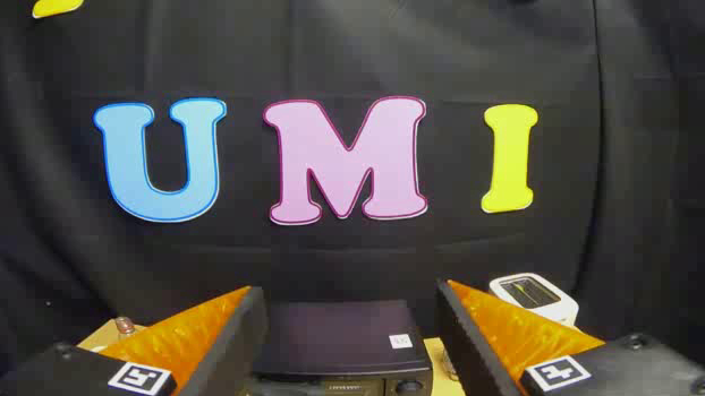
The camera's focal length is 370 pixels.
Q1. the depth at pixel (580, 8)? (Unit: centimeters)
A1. ~95 cm

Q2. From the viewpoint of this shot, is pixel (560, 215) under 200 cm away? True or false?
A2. true

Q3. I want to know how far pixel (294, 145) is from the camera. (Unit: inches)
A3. ~32 in

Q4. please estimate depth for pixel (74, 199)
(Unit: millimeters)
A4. ~756 mm

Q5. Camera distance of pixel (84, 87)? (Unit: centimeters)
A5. ~73 cm

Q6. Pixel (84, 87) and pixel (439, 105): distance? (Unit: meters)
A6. ~0.91 m

